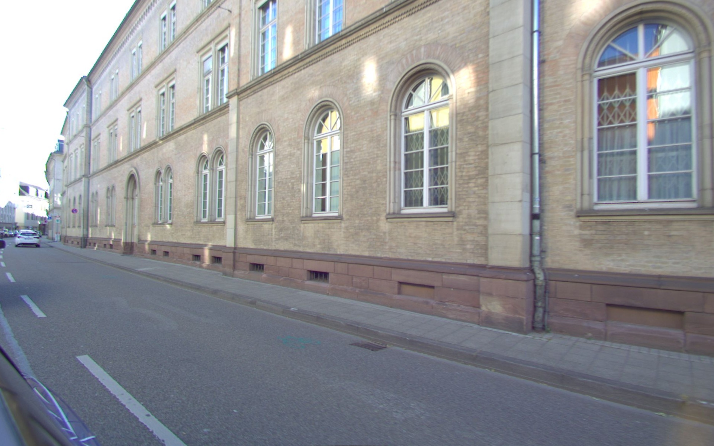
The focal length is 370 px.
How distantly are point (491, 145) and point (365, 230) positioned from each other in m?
3.07

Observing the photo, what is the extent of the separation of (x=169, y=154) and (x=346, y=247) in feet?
43.2

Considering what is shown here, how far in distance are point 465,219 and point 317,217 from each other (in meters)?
3.88

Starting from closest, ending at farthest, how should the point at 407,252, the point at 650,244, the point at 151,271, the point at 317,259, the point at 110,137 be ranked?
the point at 650,244
the point at 407,252
the point at 317,259
the point at 151,271
the point at 110,137

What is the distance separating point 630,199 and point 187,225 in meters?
15.2

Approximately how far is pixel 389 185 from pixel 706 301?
194 inches

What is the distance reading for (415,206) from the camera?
7.67 meters

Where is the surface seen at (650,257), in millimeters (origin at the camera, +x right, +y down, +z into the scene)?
(3998, 457, 4954)

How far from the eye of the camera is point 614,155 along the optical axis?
5.58m

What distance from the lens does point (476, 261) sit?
20.1 feet

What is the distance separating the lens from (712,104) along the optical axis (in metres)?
4.65

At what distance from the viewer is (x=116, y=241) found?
24.1m

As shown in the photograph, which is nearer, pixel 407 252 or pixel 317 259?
pixel 407 252

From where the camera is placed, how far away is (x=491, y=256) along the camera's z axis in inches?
235

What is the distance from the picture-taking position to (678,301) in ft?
15.4

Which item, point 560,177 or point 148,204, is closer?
point 560,177

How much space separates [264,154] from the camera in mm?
11400

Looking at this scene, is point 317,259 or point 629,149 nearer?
point 629,149

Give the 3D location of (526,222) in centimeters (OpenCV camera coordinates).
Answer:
(261, 2, 554)

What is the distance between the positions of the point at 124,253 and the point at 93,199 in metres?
11.4

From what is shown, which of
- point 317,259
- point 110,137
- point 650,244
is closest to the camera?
point 650,244

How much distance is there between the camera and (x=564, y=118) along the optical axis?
5535 millimetres

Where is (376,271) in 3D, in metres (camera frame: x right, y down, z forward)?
(0.50, 0.98, 7.53)
